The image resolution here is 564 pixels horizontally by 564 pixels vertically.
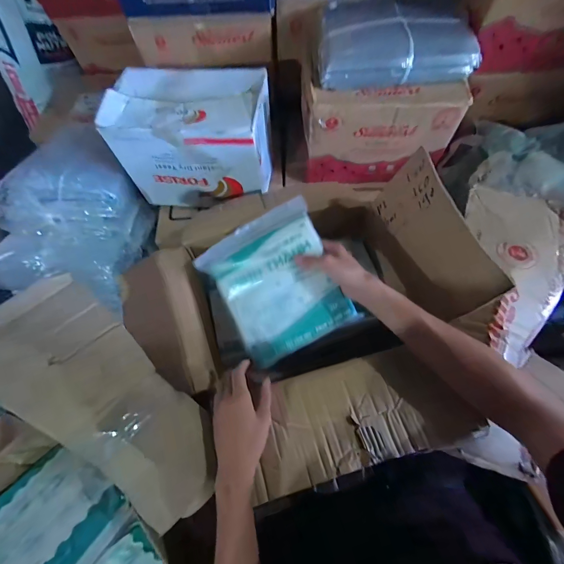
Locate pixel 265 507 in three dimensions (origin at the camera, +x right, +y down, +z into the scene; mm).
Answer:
(-21, 299, 396)

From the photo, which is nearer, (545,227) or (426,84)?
(545,227)

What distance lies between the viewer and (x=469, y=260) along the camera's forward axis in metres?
0.431

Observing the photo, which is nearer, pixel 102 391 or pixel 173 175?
pixel 102 391

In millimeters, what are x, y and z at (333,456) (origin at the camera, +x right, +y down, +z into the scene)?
(73, 247, 422)

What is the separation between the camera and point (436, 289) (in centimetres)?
49.3

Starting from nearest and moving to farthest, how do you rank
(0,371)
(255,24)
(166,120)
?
(0,371) → (166,120) → (255,24)

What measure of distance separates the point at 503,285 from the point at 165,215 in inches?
30.78

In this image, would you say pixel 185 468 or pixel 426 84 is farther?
pixel 426 84

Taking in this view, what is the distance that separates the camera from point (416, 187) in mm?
505

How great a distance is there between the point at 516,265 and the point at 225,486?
54.4 cm

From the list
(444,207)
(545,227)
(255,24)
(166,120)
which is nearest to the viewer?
(444,207)

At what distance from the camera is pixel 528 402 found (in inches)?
13.84

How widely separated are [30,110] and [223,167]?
1.166 metres

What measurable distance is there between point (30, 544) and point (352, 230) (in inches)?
29.97

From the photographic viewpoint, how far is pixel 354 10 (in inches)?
26.42

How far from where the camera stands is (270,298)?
1.688ft

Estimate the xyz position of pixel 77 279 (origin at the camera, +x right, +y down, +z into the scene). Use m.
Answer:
(-0.516, -0.005, 0.756)

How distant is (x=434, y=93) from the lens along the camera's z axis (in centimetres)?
65.3

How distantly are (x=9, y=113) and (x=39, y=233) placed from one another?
1417 millimetres

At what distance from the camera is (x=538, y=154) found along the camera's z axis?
2.350 ft

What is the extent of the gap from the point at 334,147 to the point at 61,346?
66.9 centimetres

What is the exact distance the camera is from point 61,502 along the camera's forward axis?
46.9 centimetres
